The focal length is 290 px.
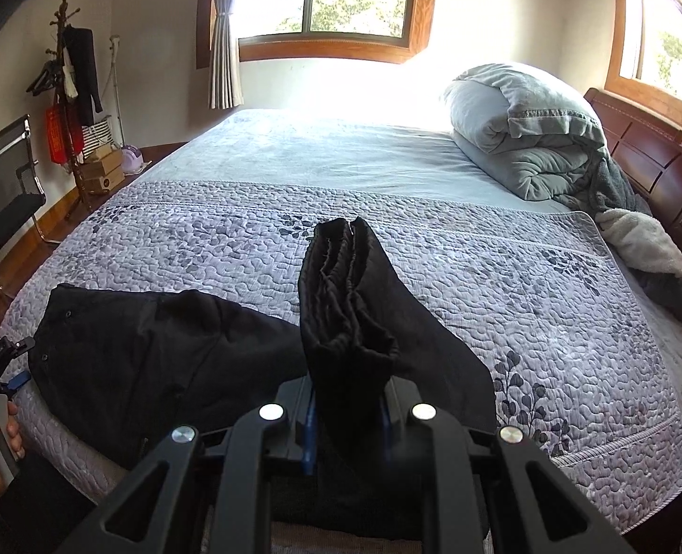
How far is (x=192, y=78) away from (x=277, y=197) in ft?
6.437

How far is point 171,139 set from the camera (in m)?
2.022

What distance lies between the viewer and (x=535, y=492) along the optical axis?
0.145 ft

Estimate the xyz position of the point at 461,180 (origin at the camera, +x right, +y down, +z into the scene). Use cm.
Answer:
(38.8, -31.6, 84.2)

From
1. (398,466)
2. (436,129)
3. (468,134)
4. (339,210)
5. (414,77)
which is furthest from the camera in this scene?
(414,77)

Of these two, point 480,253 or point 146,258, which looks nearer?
point 146,258

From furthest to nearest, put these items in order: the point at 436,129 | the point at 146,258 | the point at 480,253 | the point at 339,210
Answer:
1. the point at 436,129
2. the point at 339,210
3. the point at 480,253
4. the point at 146,258

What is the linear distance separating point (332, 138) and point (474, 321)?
3.144 ft

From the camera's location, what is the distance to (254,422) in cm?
7.2

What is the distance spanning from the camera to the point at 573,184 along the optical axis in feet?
2.527

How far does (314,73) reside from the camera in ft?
5.403

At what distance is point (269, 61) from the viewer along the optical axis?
5.216ft

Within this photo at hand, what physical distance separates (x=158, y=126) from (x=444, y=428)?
2834mm

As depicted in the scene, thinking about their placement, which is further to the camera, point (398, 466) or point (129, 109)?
point (129, 109)

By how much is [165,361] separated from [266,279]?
214mm

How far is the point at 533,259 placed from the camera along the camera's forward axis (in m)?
0.548

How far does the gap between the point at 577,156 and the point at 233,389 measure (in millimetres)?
1209

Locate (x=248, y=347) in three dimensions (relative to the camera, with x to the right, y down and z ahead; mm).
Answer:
(-111, 84, 327)

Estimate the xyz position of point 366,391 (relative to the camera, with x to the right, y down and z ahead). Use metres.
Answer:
(0.009, 0.039, 0.093)

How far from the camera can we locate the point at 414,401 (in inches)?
3.39

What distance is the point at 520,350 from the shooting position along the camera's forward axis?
36.1cm

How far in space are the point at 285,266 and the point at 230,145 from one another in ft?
2.532

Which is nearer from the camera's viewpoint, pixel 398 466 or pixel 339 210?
pixel 398 466
